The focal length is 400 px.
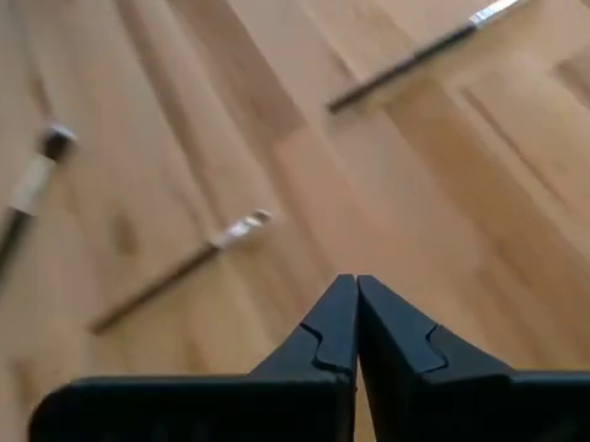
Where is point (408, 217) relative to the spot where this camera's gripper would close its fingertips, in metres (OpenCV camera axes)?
(0.048, -0.021, 0.119)

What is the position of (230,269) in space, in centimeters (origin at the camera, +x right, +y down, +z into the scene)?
(-4.0, 3.1, 25.5)

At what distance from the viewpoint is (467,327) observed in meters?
0.201

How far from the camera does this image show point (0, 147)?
1.192 ft

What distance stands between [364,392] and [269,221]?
11.5cm

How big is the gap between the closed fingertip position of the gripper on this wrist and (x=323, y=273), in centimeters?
12.7

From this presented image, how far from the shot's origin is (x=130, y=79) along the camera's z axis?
13.19 inches

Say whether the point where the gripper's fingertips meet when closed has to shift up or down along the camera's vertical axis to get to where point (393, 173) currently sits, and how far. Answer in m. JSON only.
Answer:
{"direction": "up", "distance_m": 0.047}

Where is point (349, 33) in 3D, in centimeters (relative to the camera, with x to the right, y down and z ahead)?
(3.9, -13.2, 27.7)

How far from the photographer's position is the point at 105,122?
0.330 m

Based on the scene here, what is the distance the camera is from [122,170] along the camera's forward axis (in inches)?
12.20

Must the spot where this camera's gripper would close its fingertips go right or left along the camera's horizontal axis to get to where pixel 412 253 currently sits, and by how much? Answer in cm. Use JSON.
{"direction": "right", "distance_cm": 4.8}

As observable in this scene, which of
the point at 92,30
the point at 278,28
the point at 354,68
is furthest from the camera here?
the point at 92,30

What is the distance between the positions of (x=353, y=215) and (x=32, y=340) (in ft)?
0.798

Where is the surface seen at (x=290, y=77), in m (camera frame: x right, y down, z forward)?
(-0.003, -0.102, 0.283)

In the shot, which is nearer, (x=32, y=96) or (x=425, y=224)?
(x=425, y=224)

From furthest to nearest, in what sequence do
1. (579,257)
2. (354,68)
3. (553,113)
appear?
(354,68) → (553,113) → (579,257)

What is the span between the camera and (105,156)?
0.319m

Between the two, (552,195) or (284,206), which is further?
(284,206)

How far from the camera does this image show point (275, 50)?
11.56 inches

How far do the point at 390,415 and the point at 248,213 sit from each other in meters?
0.200

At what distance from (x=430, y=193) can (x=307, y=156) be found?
3.24 inches

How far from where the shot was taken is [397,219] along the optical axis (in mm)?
229

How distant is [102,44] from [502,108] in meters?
0.332

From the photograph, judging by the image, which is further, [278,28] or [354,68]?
[278,28]

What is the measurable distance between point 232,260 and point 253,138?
8.6cm

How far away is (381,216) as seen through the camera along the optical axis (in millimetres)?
233
